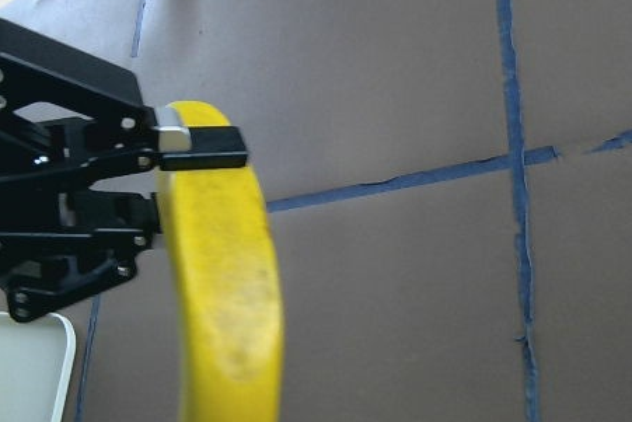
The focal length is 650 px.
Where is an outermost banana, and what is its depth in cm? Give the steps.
Position in the image: (215, 398)
Endpoints: (183, 347), (282, 344)
Size in the image = √((282 - 183)² + (347 - 344)²) = 99 px
Physical size ≈ 3.6 cm
Depth = focal length × physical size / size in the image = 650 × 3.6 / 99 = 23.6 cm
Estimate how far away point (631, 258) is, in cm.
35.3
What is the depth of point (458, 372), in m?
0.390
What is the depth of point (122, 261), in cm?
28.0
